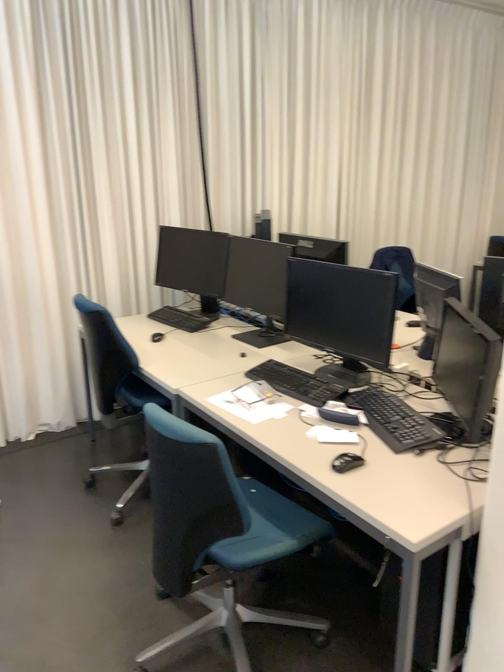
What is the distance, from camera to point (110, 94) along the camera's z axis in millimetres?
3242

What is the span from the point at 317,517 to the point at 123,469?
1.34 m

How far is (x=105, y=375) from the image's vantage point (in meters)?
2.52

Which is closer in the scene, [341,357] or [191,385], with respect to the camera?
[191,385]

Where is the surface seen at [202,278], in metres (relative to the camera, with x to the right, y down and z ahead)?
(-0.27, -0.28, 3.13)

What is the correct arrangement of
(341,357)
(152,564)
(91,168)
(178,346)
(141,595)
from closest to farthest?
(152,564), (141,595), (341,357), (178,346), (91,168)

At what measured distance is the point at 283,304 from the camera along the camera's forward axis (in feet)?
8.19

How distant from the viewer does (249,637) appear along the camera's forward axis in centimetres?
198

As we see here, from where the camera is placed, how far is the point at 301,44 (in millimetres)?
3891

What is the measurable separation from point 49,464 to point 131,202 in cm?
163

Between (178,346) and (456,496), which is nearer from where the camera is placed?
(456,496)

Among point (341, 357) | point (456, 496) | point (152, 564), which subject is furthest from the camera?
point (341, 357)

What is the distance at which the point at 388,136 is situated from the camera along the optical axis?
455cm

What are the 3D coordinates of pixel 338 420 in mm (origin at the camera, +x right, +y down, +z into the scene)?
(305, 318, 1944)

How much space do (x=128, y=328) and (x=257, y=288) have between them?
2.59ft

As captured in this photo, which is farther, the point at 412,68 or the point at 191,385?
the point at 412,68

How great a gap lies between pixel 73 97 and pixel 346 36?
212 centimetres

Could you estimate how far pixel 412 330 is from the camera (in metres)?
2.81

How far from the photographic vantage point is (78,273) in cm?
340

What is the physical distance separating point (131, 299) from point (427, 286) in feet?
6.33

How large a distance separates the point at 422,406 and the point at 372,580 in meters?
0.69

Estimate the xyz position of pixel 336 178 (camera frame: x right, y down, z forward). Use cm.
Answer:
(66, -116, 432)

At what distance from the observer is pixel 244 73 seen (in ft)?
12.1
